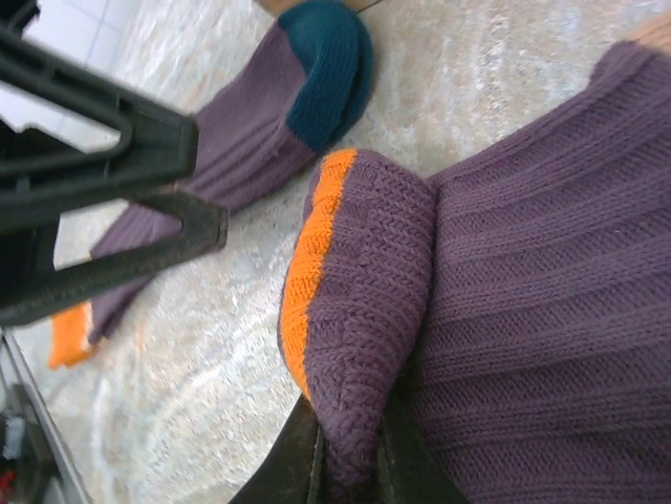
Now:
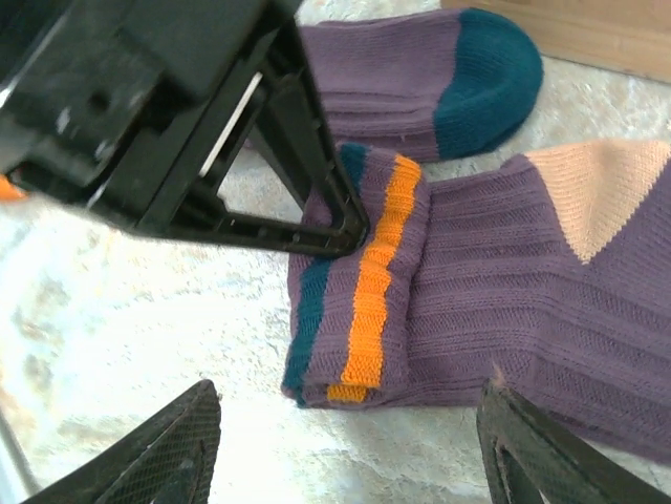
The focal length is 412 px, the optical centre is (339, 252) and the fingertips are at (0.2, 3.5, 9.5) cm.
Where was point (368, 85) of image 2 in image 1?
[253, 125]
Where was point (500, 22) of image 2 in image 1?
[301, 6]
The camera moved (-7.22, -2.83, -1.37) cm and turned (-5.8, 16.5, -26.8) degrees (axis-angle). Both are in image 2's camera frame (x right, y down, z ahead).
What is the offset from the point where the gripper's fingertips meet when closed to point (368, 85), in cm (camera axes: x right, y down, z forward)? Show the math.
In image 1: (253, 125)
Lens distortion: small
With the camera's turn undone = (253, 125) rotated by (5.8, -16.5, 26.8) degrees = (205, 7)
Disparity in x = 205 - 368 = -163 px
Pixels from centre = 205 - 339 = -134 px
Depth = (focal length * move right - pixels from centre * move ahead) / disparity = (412 * (-7.22) - (-134) * (-1.37)) / (-163) = (-2974.64 - 183.58) / (-163) = -3158.22 / (-163) = 19.4 cm
Right of the camera = (x - centre x) * depth / focal length = (368 - 339) * 19.4 / 412 = 1.4 cm
Down from the camera = (y - centre y) * depth / focal length = (85 - 252) * 19.4 / 412 = -7.9 cm
Offset = (right, down, depth) - fingertips = (1.4, -7.9, 19.4) - (0.2, 3.5, 9.5) = (1.2, -11.4, 9.9) cm
Is that point where the fingertips would close? no
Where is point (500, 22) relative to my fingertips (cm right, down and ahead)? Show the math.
In image 1: (301, 6)
Lens distortion: small
With the camera's turn undone = (301, 6) rotated by (5.8, -16.5, 26.8) degrees = (314, -80)
Disparity in x = 314 - 500 = -186 px
Pixels from centre = 314 - 339 = -25 px
Depth = (focal length * move right - pixels from centre * move ahead) / disparity = (412 * (-7.22) - (-25) * (-1.37)) / (-186) = (-2974.64 - 34.25) / (-186) = -3008.89 / (-186) = 16.2 cm
Right of the camera ~ 6.4 cm
Down from the camera ~ -9.2 cm
Offset = (right, down, depth) - fingertips = (6.4, -9.2, 16.2) - (0.2, 3.5, 9.5) = (6.2, -12.7, 6.7) cm
Is that point where the fingertips would close? no
